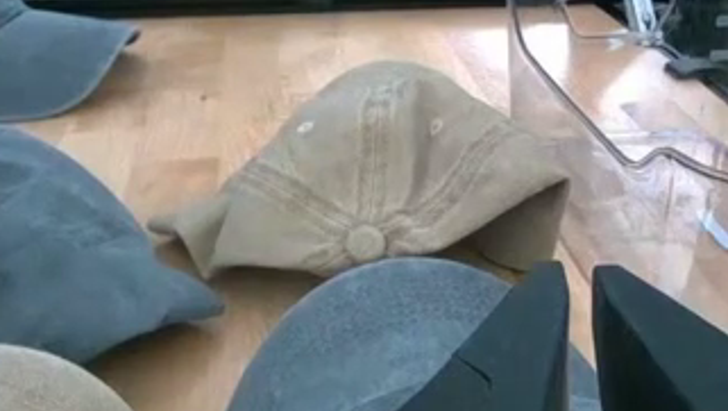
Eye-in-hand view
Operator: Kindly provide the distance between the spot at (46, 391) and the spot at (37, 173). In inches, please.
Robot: ~4.7 inches
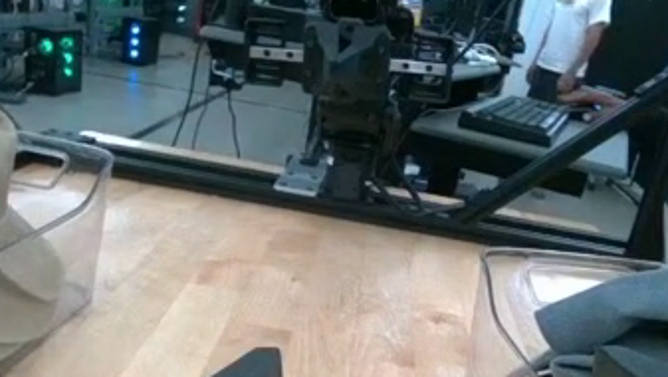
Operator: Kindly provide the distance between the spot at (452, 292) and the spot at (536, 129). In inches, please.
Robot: ~22.6 inches
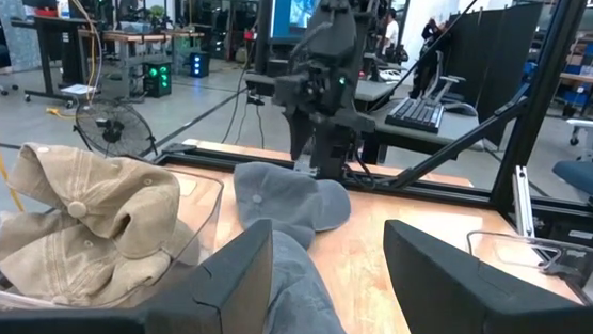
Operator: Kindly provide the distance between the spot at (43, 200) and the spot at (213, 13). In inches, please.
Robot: ~220.6 inches
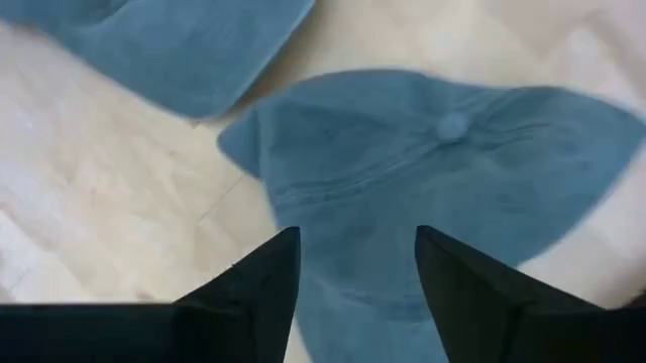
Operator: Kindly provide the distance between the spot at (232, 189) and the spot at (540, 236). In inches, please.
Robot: ~7.9 inches
